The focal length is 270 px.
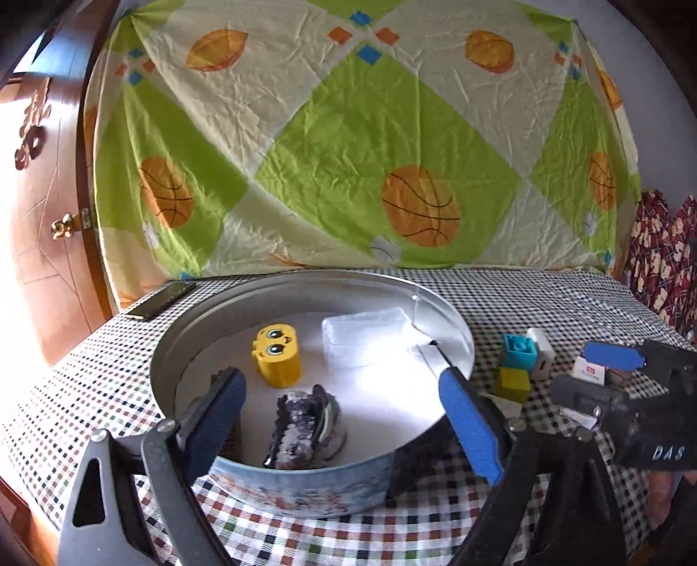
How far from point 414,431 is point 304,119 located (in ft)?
1.59

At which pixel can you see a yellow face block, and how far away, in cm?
[277, 355], 22.5 cm

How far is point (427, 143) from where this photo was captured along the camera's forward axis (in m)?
0.41

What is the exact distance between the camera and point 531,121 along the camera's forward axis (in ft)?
1.19

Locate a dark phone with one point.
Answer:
(159,301)

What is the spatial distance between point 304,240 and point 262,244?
0.09 metres

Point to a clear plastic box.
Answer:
(366, 338)

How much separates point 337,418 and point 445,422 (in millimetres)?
71

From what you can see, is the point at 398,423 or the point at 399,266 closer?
the point at 398,423

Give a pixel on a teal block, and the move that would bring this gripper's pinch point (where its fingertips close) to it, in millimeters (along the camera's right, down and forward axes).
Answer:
(519, 351), offset (167, 15, 74)

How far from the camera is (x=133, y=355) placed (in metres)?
0.27

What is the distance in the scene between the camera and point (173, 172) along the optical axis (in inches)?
16.66

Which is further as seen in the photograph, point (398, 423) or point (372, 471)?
point (398, 423)

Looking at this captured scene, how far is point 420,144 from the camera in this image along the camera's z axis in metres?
0.41

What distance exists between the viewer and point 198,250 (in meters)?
0.49

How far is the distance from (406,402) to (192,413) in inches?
7.02

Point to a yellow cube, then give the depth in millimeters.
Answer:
[514, 383], 186 millimeters

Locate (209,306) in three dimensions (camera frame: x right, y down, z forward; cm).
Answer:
(-14.4, 0.9, 26.9)

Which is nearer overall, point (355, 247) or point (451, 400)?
point (451, 400)

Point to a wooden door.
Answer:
[39, 218]

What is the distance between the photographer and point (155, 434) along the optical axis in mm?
60

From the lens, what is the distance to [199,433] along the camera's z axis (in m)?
0.07

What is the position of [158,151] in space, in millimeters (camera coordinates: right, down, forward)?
(-380, -305, 396)
